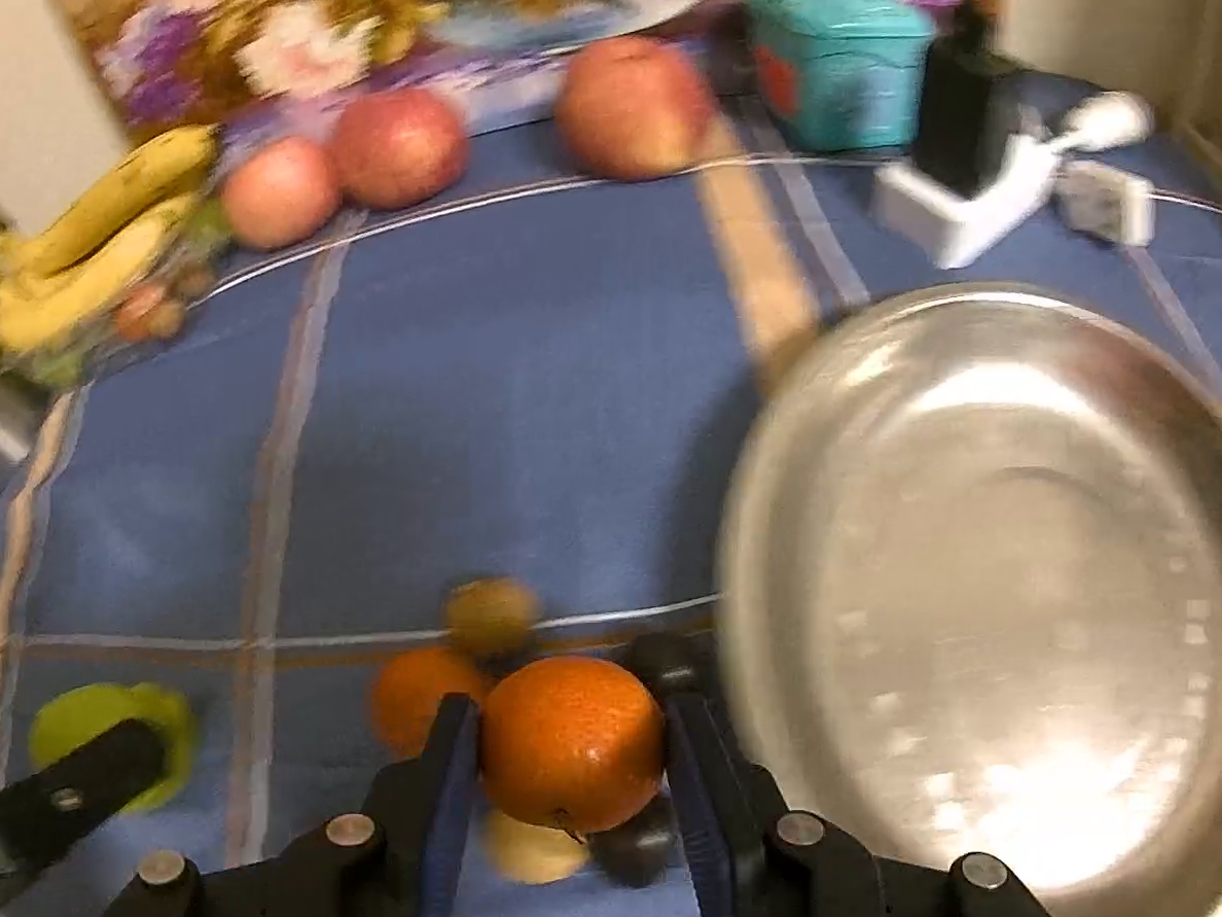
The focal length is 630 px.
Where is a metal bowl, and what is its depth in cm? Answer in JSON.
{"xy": [1017, 621], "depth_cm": 16.6}
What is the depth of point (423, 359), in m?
0.253
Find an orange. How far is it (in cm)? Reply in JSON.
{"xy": [571, 750], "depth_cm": 10.6}
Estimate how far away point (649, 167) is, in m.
0.260
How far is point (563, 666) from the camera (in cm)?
11.9
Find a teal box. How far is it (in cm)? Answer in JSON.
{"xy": [839, 48], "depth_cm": 20.6}
